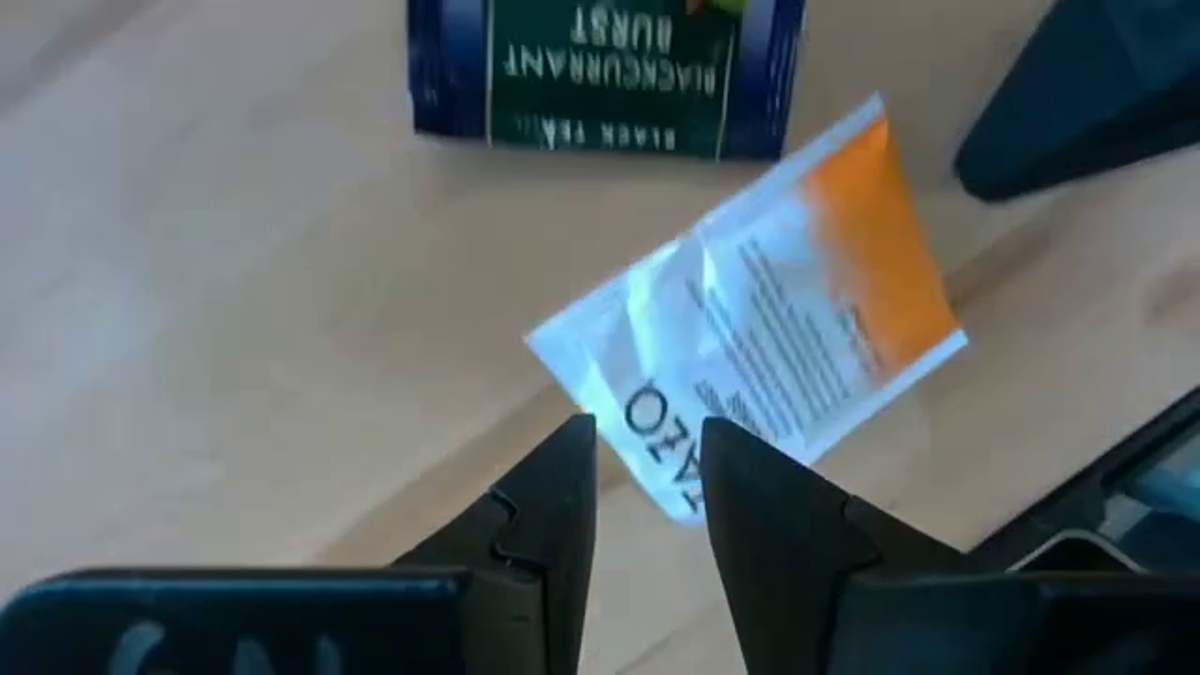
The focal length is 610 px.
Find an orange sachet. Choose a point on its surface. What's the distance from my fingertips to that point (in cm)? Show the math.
Where the fingertips would meet: pixel (660, 449), depth ≈ 11.0 cm
Orange sachet: pixel (788, 321), depth ≈ 12.3 cm
Ahead = object depth − fingertip depth = 12.3 − 11.0 = 1.3 cm
Right of the fingertips ≈ 2.7 cm
Down from the fingertips ≈ -2.3 cm
Straight-line distance = √(ahead² + right² + down²) = √(1.3² + 2.7² + (-2.3)²) = 3.8 cm
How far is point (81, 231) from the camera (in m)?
0.08
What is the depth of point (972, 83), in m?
0.12
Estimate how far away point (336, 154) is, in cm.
8.9
